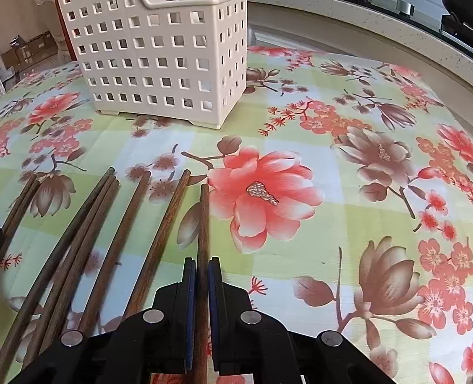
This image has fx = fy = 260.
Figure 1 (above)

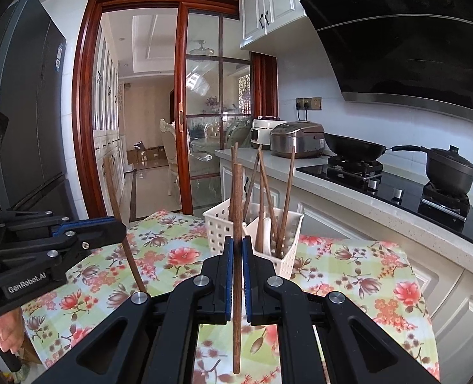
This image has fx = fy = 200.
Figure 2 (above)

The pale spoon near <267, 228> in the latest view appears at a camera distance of 13.2 inches.
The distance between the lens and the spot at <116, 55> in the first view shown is 7.0 inches.
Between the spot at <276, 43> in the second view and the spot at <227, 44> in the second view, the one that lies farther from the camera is the spot at <227, 44> in the second view.
